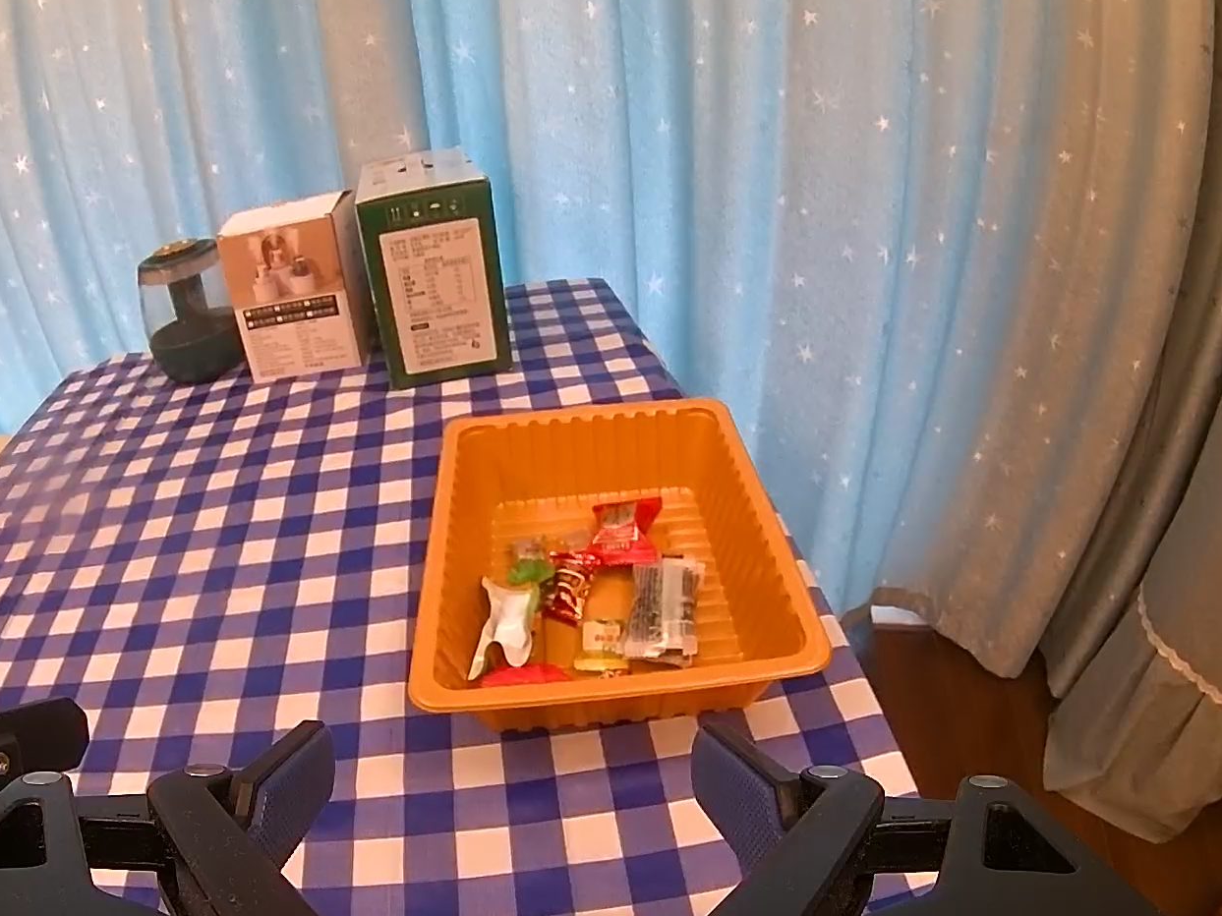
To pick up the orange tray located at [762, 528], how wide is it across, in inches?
8.4 inches
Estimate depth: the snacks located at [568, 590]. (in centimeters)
47.3 centimeters
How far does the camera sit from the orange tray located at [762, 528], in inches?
16.8 inches
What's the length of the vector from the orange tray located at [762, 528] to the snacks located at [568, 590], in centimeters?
12.9 centimeters
